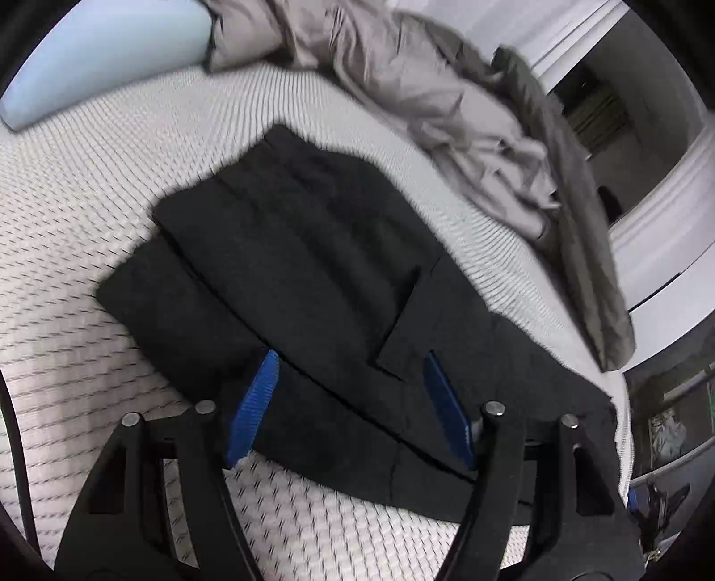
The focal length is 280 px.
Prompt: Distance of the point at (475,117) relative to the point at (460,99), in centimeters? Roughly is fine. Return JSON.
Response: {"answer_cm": 5}

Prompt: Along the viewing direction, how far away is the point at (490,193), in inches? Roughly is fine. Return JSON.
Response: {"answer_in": 20}

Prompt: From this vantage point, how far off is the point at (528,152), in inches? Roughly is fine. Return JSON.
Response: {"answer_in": 19}

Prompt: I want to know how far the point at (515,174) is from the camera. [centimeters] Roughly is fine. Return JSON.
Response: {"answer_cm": 49}

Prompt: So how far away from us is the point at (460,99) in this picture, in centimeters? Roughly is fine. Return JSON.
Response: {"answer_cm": 46}

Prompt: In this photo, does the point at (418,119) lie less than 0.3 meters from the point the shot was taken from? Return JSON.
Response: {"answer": false}

